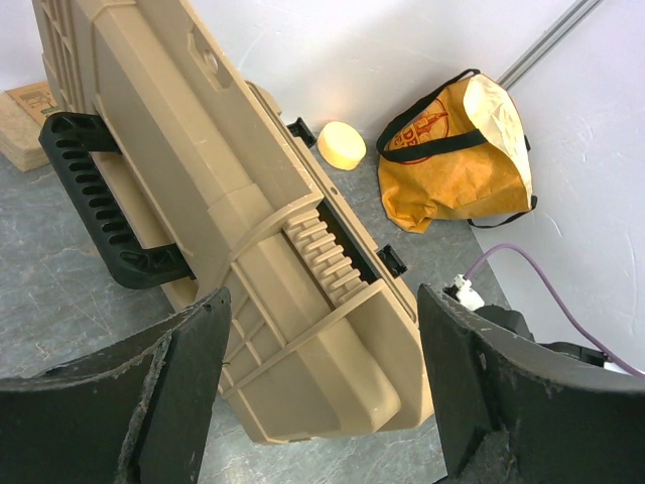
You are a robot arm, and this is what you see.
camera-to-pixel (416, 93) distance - 36.0 inches
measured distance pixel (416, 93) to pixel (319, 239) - 32.3 inches
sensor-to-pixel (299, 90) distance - 31.4 inches
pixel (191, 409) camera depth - 4.1 inches
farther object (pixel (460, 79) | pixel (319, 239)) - pixel (460, 79)
